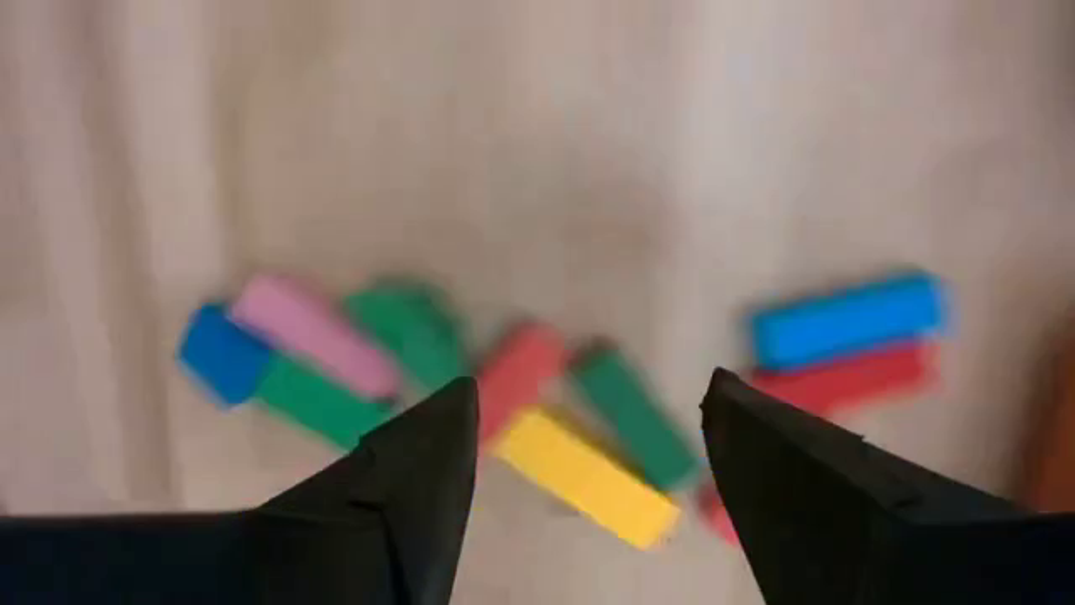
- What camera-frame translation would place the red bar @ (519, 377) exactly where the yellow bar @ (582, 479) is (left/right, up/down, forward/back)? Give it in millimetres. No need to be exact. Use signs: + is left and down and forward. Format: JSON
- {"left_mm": -28, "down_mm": 49, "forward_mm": 9}
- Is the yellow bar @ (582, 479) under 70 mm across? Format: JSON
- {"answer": true}
